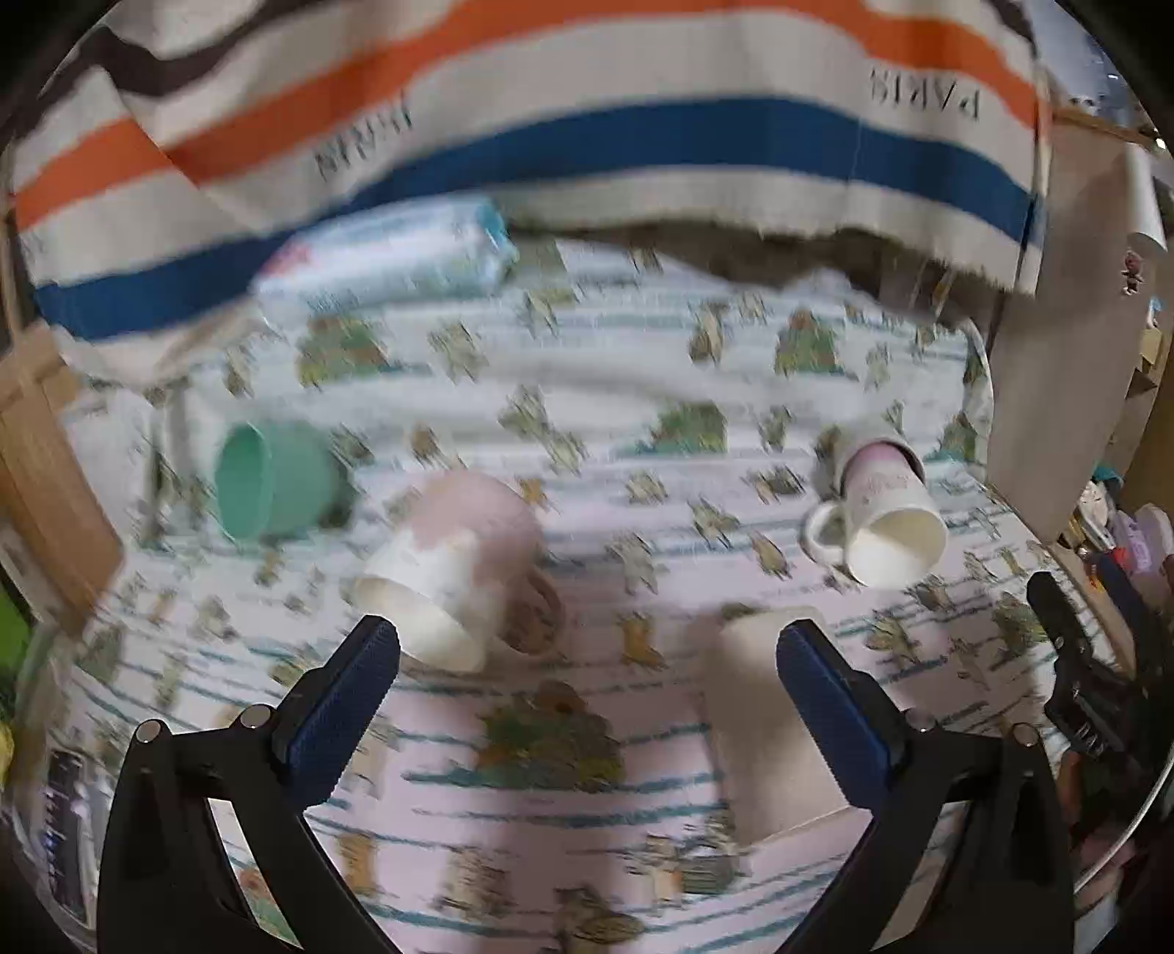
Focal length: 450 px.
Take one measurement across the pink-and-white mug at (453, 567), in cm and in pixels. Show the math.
True size ~ 7.5 cm
Endpoints: (400, 521), (511, 617)
Size in the image = sqrt((511 - 400)**2 + (617 - 521)**2) = 147 px
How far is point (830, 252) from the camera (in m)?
0.44
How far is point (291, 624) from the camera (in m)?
0.26
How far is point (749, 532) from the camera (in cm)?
33.2
